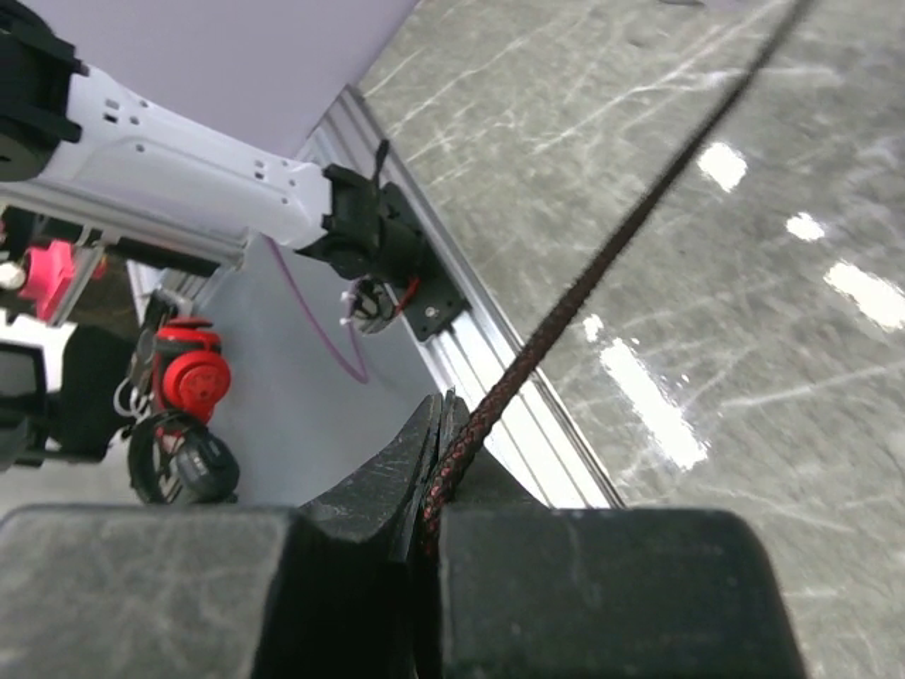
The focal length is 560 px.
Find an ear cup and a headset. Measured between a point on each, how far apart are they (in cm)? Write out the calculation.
Ear cup: pixel (195, 378), depth ≈ 74.4 cm
Headset: pixel (200, 463), depth ≈ 70.2 cm
Difference in the image plane ≈ 10.8 cm
Depth difference = 74.4 − 70.2 = 4.2 cm
Distance = √(difference in the image plane² + depth difference²) = √(10.8² + 4.2²) = 11.6 cm
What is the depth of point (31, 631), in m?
0.030
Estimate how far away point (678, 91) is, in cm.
46.4
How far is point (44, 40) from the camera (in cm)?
32.9
